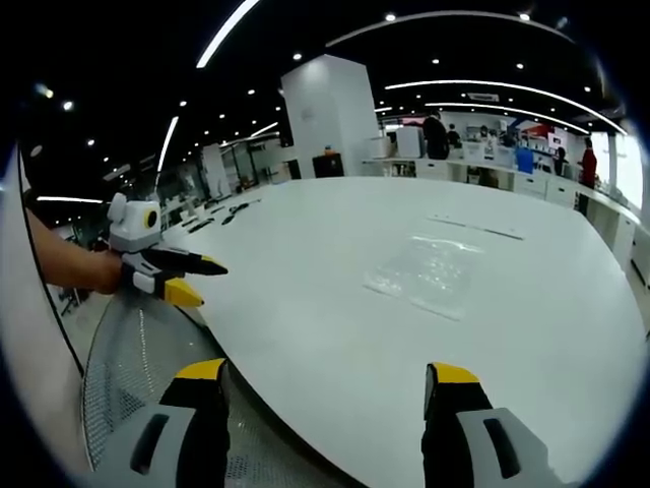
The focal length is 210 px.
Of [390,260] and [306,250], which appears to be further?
[306,250]

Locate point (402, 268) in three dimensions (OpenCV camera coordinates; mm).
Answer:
(138, 13, 371)

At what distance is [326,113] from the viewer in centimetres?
255.1

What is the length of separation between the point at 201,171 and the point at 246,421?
22.191 feet

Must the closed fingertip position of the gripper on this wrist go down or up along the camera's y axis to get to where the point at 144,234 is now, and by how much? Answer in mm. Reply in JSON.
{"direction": "up", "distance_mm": 94}

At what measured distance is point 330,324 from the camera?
0.289 m

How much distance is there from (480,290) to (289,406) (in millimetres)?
319

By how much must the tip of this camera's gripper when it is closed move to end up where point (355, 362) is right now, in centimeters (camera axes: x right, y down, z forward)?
(2.3, 6.1, 10.1)

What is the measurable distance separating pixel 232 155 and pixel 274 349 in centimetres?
679.1

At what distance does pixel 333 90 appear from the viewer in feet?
7.550

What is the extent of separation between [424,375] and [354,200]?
28.31 inches

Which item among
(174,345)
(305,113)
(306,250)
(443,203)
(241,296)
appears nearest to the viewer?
(174,345)

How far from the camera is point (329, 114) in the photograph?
2527 millimetres

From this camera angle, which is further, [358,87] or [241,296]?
[358,87]

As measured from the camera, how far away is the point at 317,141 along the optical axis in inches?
113.72

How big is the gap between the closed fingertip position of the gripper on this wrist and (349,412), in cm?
10.7

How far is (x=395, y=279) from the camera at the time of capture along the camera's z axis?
351mm

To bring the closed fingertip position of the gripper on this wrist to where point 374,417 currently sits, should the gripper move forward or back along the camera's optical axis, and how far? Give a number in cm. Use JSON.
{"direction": "forward", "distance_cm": 3.7}

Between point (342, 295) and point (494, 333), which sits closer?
point (494, 333)

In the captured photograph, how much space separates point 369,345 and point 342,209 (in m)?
0.561

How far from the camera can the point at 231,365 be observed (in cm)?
26.0

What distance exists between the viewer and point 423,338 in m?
0.237

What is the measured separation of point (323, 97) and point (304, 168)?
125.6cm

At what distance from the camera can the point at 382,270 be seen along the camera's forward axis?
37.8 centimetres

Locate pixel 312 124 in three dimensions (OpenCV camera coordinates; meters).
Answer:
(-0.212, -2.104, 2.805)

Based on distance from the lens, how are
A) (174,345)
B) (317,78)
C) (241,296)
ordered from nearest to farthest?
(174,345) < (241,296) < (317,78)

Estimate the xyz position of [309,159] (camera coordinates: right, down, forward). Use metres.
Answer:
(-0.271, -1.649, 3.165)
